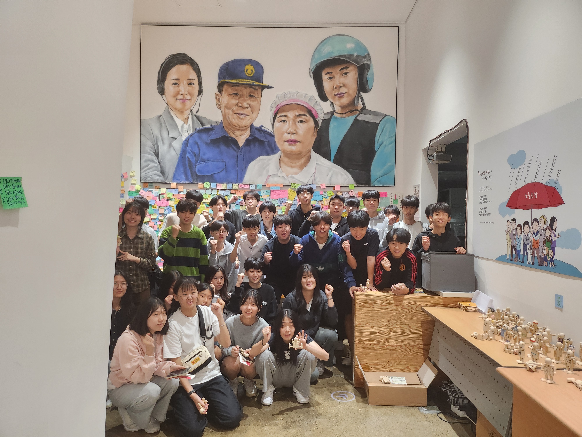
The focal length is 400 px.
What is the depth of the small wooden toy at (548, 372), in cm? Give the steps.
Endpoints: (549, 357), (547, 383)
True size ≈ 12.0 cm
Size in pixels = √((549 − 547)² + (383 − 357)²) = 26 px
Distance = focal length × true size ÷ size in pixels = 400 × 12.0 ÷ 26 = 184.6 cm
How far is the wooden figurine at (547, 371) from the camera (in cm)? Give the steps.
Endpoints: (549, 357), (547, 382)
True size ≈ 11.9 cm
Size in pixels = √((549 − 547)² + (382 − 357)²) = 25 px
Distance = focal length × true size ÷ size in pixels = 400 × 11.9 ÷ 25 = 190.4 cm
